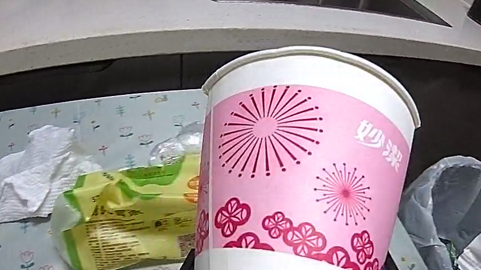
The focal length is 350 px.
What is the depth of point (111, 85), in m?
0.475
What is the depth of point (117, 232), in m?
0.256
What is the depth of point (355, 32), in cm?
55.4
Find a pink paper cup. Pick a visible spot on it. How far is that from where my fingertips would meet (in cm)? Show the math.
Where the fingertips would meet: pixel (284, 253), depth ~ 13.1 cm
Pink paper cup: pixel (307, 134), depth ~ 9.7 cm
Forward = object depth - fingertip depth = 9.7 - 13.1 = -3.4 cm
Right of the fingertips ~ 0.6 cm
Down from the fingertips ~ -4.3 cm
Distance = sqrt(forward**2 + right**2 + down**2) = sqrt((-3.4)**2 + 0.6**2 + (-4.3)**2) = 5.5 cm
